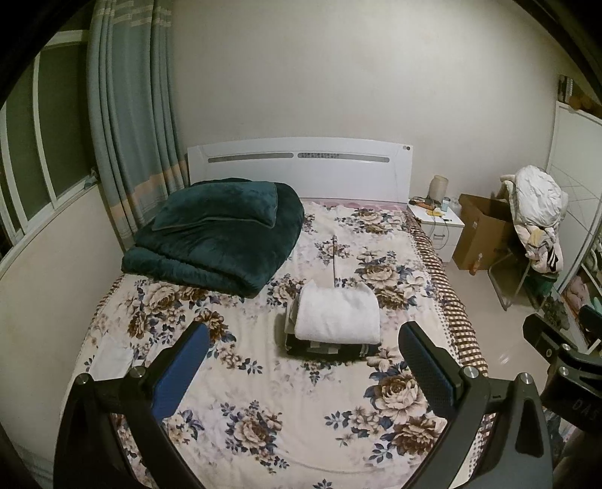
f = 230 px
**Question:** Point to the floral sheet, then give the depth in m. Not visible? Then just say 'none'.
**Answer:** [264, 375], 0.68 meters

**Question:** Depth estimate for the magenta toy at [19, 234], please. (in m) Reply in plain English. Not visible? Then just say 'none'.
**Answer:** none

